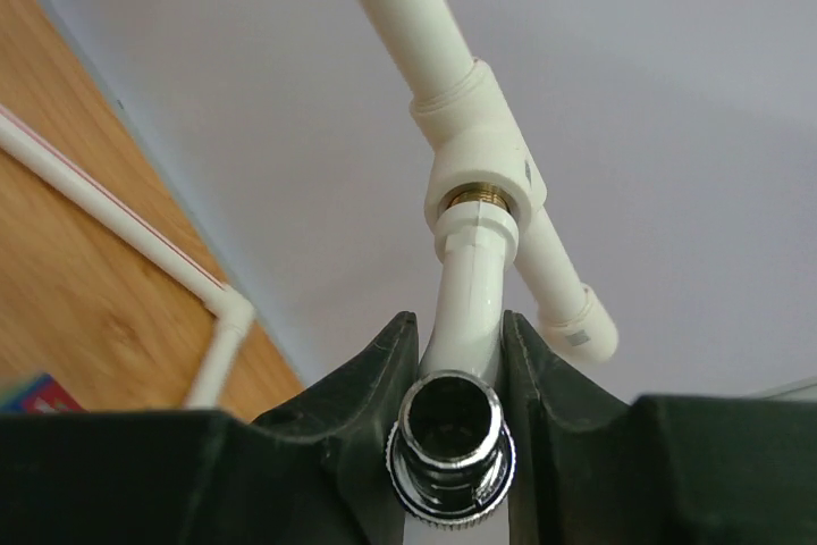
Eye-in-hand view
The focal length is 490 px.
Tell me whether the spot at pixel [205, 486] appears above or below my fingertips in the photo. below
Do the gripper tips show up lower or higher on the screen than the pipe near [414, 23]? lower
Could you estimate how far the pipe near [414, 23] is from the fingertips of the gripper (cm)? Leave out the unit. 9.7
